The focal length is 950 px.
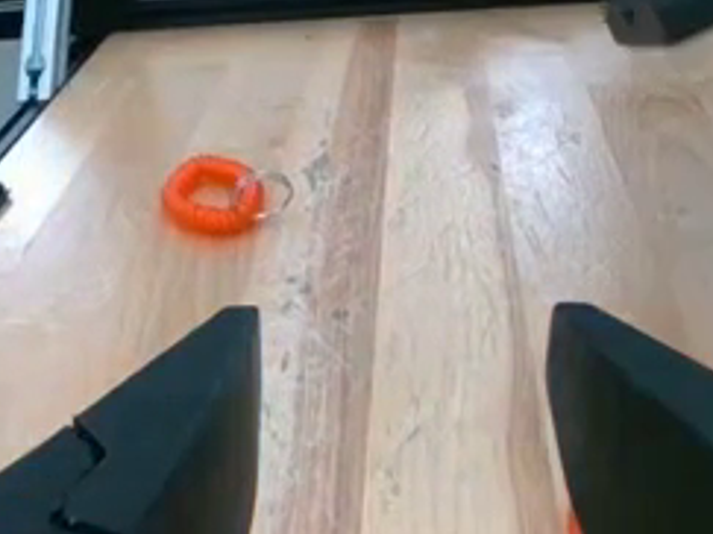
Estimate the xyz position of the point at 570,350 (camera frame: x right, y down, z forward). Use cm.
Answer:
(2.2, 0.8, 10.0)

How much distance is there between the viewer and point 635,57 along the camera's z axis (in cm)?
48.4

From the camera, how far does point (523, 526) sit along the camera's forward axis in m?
0.234

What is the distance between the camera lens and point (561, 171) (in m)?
0.384

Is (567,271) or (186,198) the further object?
(186,198)

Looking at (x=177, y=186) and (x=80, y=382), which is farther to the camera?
(x=177, y=186)

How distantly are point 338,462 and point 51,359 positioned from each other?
0.106 m

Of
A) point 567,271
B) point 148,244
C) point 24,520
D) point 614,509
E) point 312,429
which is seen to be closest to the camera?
point 24,520

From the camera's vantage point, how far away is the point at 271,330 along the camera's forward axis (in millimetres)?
307

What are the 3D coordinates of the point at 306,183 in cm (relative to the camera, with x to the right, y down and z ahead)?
(-2.1, -3.5, 39.4)

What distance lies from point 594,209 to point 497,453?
0.440ft

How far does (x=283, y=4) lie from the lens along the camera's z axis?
0.572 meters

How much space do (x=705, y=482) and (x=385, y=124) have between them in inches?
14.64

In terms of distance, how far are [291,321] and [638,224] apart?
130mm

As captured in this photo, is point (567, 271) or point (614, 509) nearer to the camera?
point (614, 509)

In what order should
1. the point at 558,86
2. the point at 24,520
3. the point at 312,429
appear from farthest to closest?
1. the point at 558,86
2. the point at 312,429
3. the point at 24,520

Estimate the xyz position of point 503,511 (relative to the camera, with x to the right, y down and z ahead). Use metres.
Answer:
(0.035, 0.059, 0.238)

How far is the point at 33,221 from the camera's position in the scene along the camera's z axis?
38.1 cm

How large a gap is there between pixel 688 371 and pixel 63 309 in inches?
10.66

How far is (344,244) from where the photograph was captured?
1.142 feet

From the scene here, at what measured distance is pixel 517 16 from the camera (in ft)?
1.810

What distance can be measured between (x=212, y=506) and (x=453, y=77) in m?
0.421

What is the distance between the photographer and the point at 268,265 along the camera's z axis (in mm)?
340
